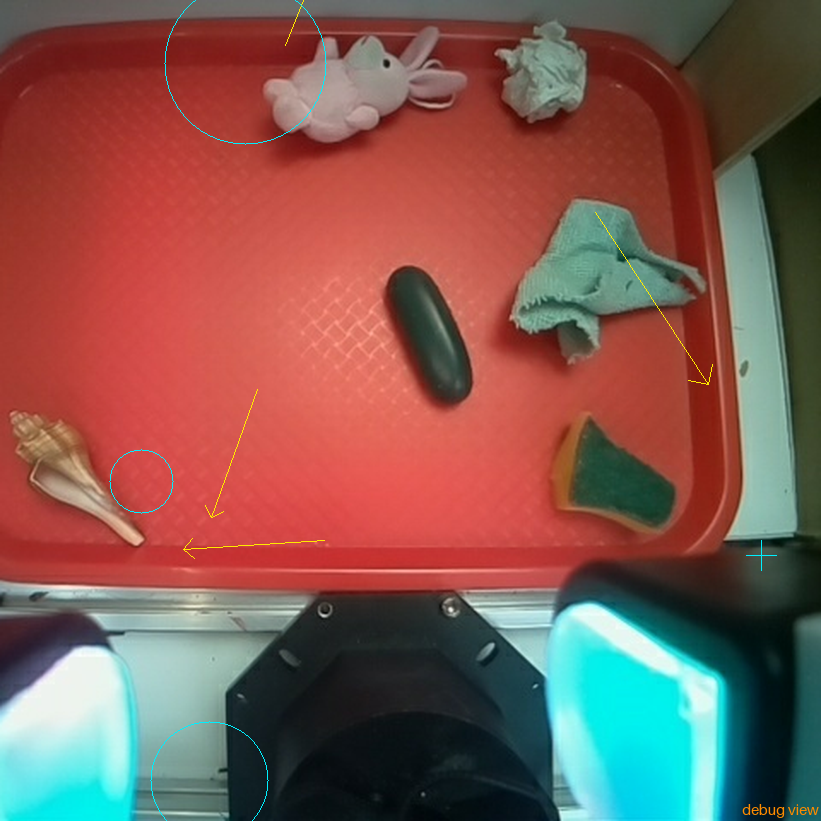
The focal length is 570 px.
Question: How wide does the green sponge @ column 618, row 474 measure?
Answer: ~3.6 centimetres

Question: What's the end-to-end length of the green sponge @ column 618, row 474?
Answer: ~6.0 centimetres

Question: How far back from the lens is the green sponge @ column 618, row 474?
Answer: ~26.9 centimetres

